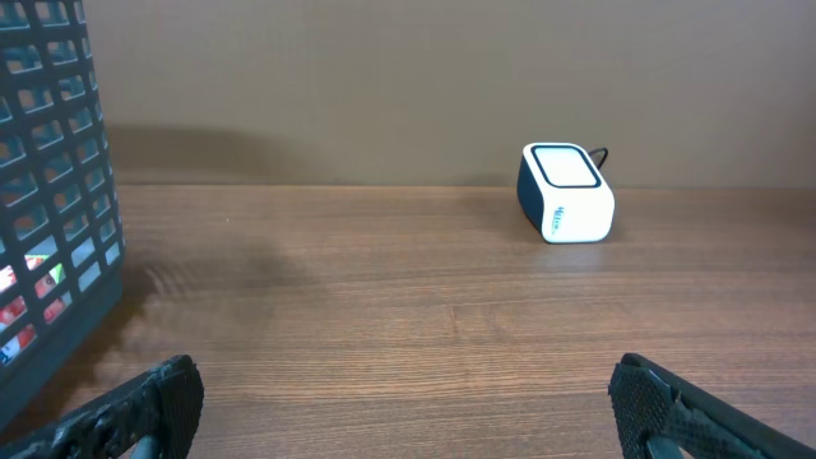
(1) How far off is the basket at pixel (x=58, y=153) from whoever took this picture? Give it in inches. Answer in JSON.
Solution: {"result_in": 11.0}
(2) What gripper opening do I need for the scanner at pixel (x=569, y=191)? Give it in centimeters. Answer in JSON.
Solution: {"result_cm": 11.6}
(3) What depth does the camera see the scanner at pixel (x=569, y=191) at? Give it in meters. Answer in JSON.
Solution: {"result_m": 0.477}
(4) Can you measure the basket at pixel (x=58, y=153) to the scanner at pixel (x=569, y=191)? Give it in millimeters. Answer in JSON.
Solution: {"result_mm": 468}
